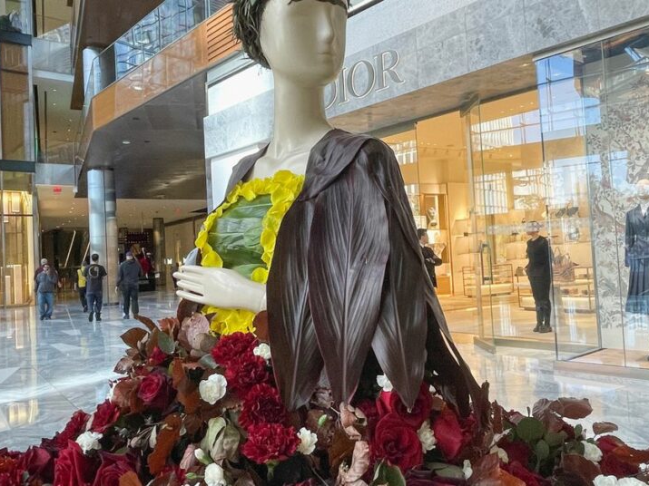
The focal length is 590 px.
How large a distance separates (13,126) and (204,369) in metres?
21.3

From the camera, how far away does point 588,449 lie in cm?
125

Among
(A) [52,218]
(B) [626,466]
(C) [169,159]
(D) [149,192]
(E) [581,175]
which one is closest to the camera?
(B) [626,466]

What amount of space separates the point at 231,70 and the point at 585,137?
5.52m

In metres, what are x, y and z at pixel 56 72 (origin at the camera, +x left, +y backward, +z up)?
(9.51, -20.43, 6.08)

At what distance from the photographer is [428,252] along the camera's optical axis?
6.48 m

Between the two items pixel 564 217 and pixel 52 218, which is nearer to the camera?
pixel 564 217

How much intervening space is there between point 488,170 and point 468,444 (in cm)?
701

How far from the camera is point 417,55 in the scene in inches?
274

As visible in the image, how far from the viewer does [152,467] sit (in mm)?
1079

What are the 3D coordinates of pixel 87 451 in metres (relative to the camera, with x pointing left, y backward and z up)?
(0.48, -1.17, -0.42)

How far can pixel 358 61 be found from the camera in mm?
7640

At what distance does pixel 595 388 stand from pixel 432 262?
2422 millimetres

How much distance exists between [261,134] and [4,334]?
253 inches

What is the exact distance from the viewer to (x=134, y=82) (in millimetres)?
11808

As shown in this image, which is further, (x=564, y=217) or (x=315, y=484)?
(x=564, y=217)

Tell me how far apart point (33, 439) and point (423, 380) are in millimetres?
3626

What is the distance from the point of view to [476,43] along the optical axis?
638 centimetres

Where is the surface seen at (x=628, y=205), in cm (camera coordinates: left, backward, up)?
(-300, -597, 37)

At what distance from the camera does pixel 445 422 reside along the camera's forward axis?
3.45ft

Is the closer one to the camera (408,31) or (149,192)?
(408,31)

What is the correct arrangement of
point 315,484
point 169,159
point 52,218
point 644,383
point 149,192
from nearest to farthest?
point 315,484, point 644,383, point 169,159, point 149,192, point 52,218

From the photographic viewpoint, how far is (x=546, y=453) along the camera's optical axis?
1.21 metres
